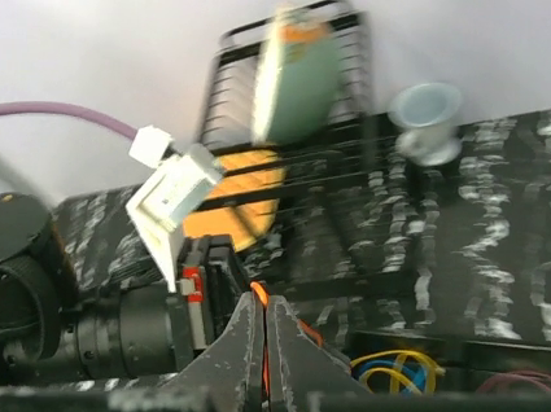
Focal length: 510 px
the cup seen at x=425, y=109 real width: 9 cm.
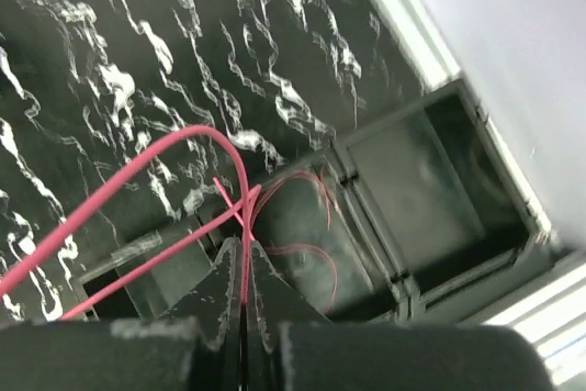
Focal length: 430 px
the black compartment box seen at x=430, y=178 real width: 12 cm.
